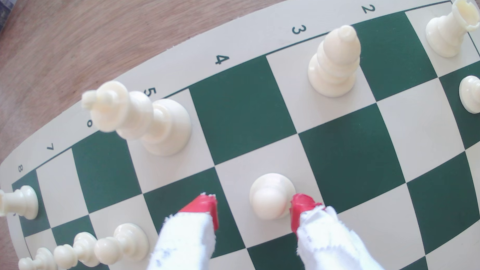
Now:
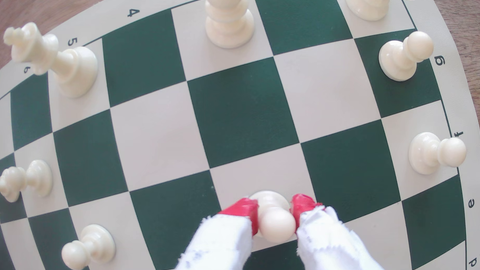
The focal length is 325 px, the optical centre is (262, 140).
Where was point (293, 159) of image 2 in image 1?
[401, 198]
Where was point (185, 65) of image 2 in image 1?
[293, 117]
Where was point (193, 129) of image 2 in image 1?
[310, 181]
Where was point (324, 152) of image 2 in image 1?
[425, 188]
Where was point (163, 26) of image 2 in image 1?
[261, 75]
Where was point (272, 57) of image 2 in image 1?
[375, 104]
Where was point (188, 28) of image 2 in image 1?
[289, 76]
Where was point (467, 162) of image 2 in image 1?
out of view
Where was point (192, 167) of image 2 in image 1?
hidden
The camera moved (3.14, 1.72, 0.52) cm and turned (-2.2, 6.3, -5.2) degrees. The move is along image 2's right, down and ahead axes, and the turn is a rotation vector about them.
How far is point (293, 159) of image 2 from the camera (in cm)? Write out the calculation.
In image 1: (401, 198)
Lens distortion: too large to triangulate
Estimated depth ≈ 12.8 cm
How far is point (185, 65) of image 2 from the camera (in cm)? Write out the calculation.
In image 1: (293, 117)
Lens distortion: small
Corrected for the turn = (293, 117) rotated by (2.2, -6.3, 5.2) degrees = (260, 106)
Shift in x = 260 - 185 = 75 px
Pixels from centre = 260 - 262 = -2 px
Depth = (focal length * move right - pixels from centre * move ahead) / shift = (325 * 3.14 - (-2) * 0.52) / 75 = (1020.5 - (-1.04)) / 75 = 1021.54 / 75 = 13.6 cm
